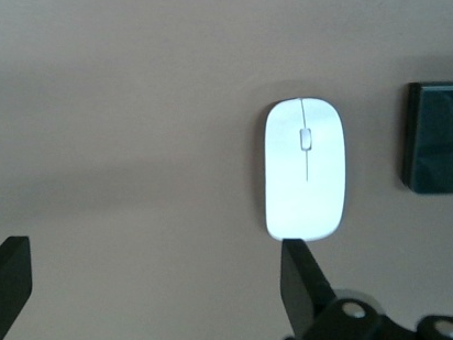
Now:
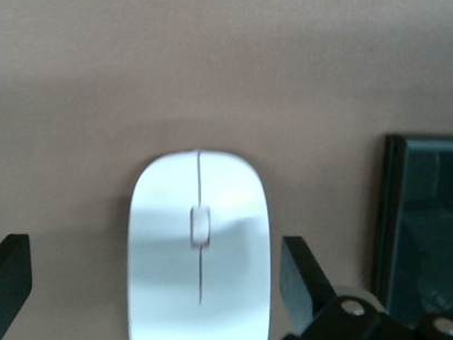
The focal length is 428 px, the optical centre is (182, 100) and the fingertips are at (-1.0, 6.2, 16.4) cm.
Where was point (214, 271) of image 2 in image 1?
[315, 164]
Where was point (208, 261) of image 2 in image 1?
[311, 157]
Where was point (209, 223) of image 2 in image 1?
[310, 138]
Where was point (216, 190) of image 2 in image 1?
[313, 119]
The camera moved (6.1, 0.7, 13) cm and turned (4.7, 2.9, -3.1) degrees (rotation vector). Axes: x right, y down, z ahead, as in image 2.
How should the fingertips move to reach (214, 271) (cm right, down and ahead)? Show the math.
In image 1: (315, 164)
Lens distortion: small
With the camera's turn undone = (315, 164) rotated by (-4.7, -2.9, 3.1) degrees = (289, 206)
Shift in x = 289 - 214 = 75 px
Pixels from centre = 289 - 182 = 107 px
Depth = (focal length * move right - pixels from centre * move ahead) / shift = (428 * 6.1 - 107 * 13) / 75 = (2610.8 - 1391) / 75 = 1219.8 / 75 = 16.3 cm
Right of the camera = (x - centre x) * depth / focal length = (214 - 182) * 16.3 / 428 = 1.2 cm
Down from the camera = (y - centre y) * depth / focal length = (271 - 100) * 16.3 / 428 = 6.5 cm
Offset = (right, down, depth) - fingertips = (1.2, 6.5, 16.3) - (-1.0, 6.2, 16.4) = (2.2, 0.3, -0.1) cm
Between the fingers? maybe
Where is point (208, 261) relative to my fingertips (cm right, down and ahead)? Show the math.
In image 1: (311, 157)
Lens distortion: small
With the camera's turn undone = (311, 157) rotated by (-4.7, -2.9, 3.1) degrees = (285, 199)
Shift in x = 285 - 208 = 77 px
Pixels from centre = 285 - 182 = 103 px
Depth = (focal length * move right - pixels from centre * move ahead) / shift = (428 * 6.1 - 103 * 13) / 77 = (2610.8 - 1339) / 77 = 1271.8 / 77 = 16.5 cm
Right of the camera = (x - centre x) * depth / focal length = (208 - 182) * 16.5 / 428 = 1.0 cm
Down from the camera = (y - centre y) * depth / focal length = (261 - 100) * 16.5 / 428 = 6.2 cm
Offset = (right, down, depth) - fingertips = (1.0, 6.2, 16.5) - (-1.0, 6.2, 16.4) = (2.0, 0.0, 0.1) cm
Between the fingers? maybe
